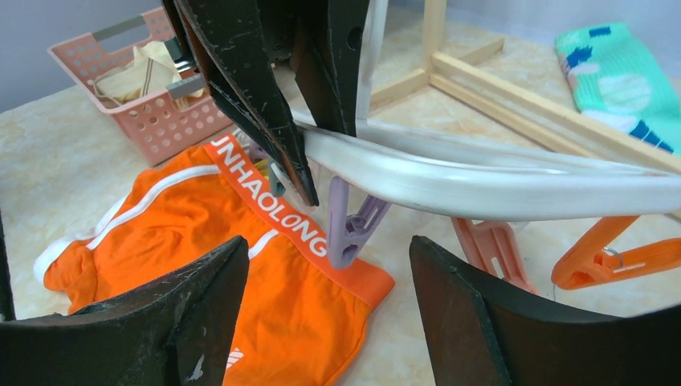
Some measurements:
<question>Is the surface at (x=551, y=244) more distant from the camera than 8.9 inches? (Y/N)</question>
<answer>Y</answer>
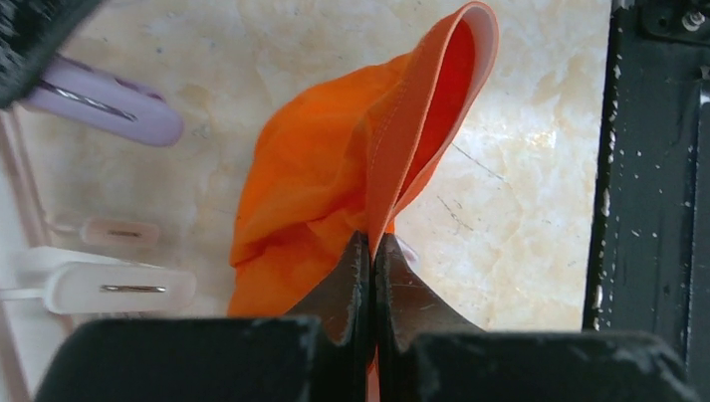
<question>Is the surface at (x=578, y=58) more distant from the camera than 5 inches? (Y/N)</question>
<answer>Y</answer>
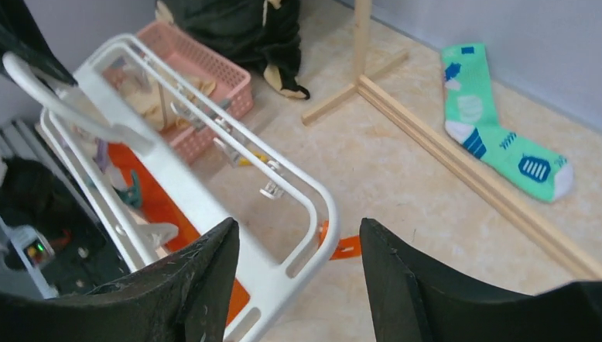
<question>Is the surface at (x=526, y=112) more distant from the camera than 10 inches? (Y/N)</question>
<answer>Y</answer>
